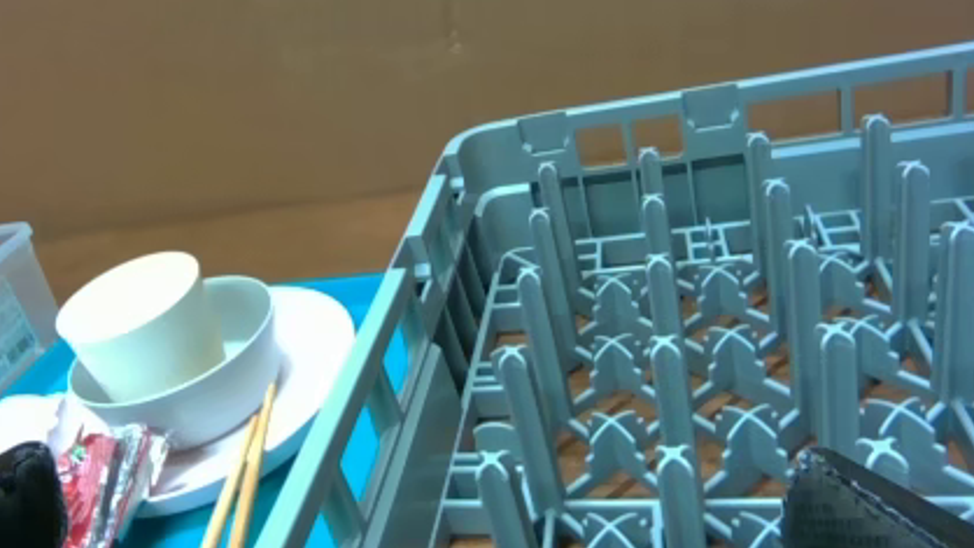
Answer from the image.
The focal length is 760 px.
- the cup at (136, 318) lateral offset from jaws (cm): 14 left
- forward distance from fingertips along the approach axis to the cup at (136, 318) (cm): 24
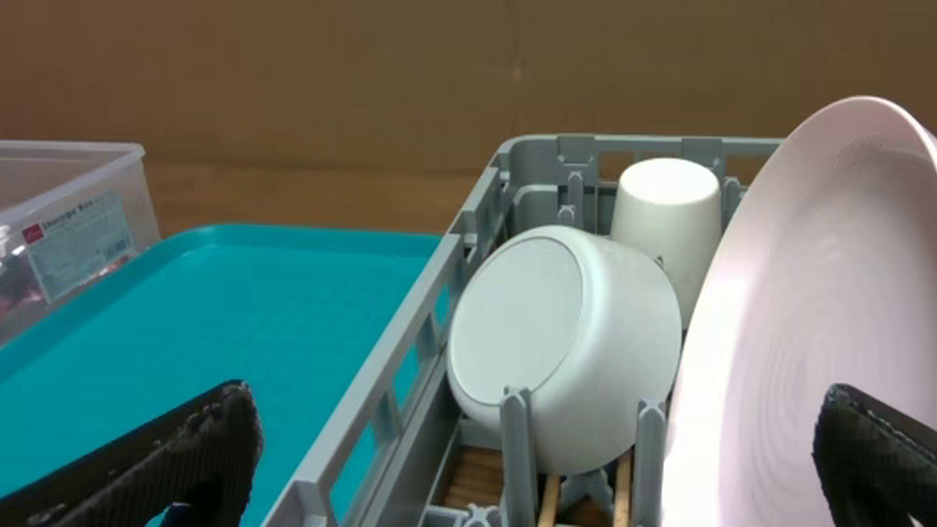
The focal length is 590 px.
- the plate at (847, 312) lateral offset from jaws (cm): 11 right
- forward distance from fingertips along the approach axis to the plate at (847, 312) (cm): 11
